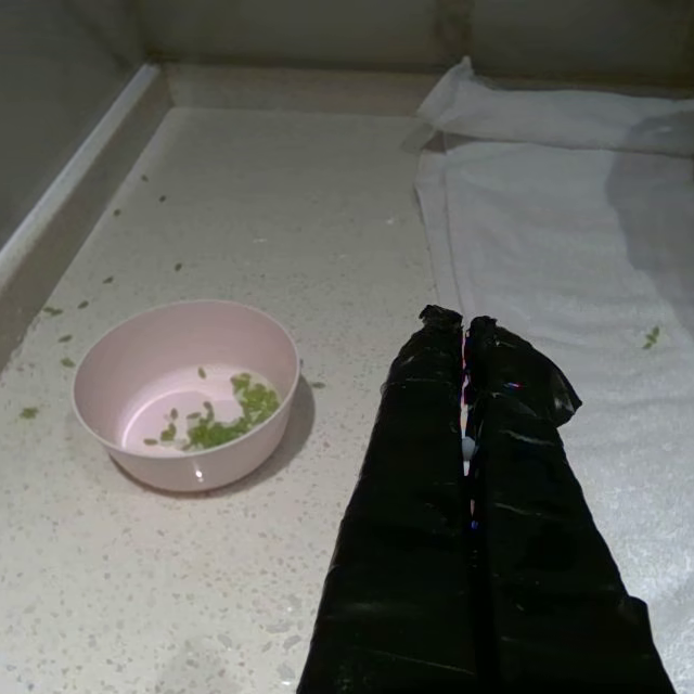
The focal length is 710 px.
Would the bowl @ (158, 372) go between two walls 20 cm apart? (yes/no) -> Yes
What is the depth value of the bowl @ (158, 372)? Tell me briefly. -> It's roughly 42.2 cm from the lens.
